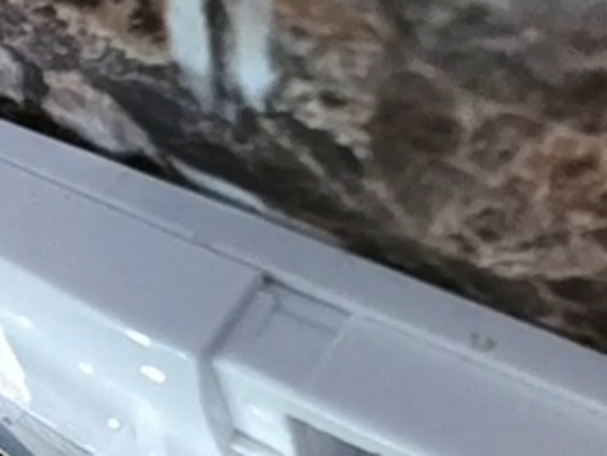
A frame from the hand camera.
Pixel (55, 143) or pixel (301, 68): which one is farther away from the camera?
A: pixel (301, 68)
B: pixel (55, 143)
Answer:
B
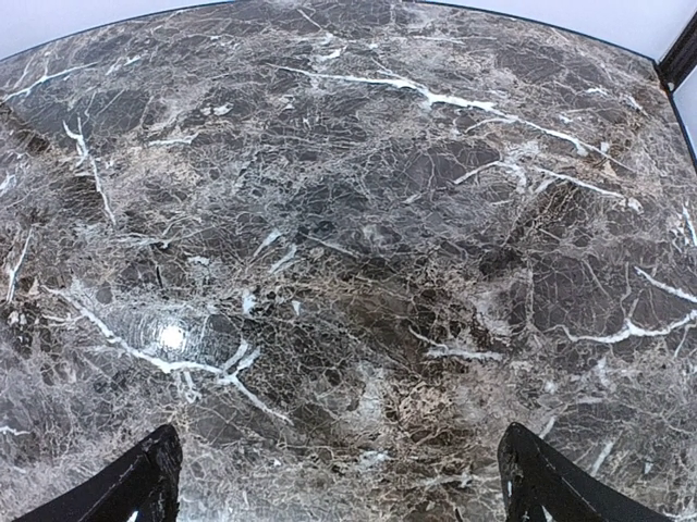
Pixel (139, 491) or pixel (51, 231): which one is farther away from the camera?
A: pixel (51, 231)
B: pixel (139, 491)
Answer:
A
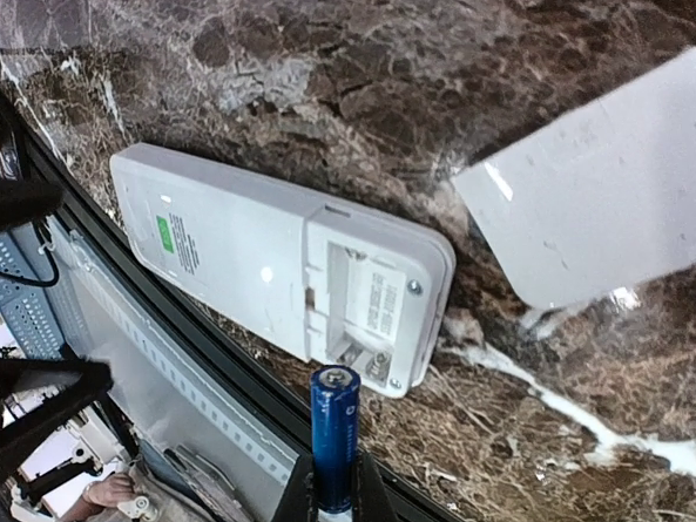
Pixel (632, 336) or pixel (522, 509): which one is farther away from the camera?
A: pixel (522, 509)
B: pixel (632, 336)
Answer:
A
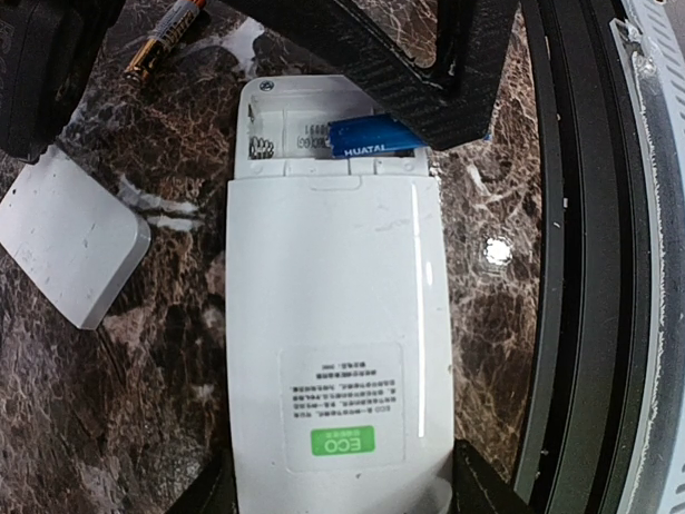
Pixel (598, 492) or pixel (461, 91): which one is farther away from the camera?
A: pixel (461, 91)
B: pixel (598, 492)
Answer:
B
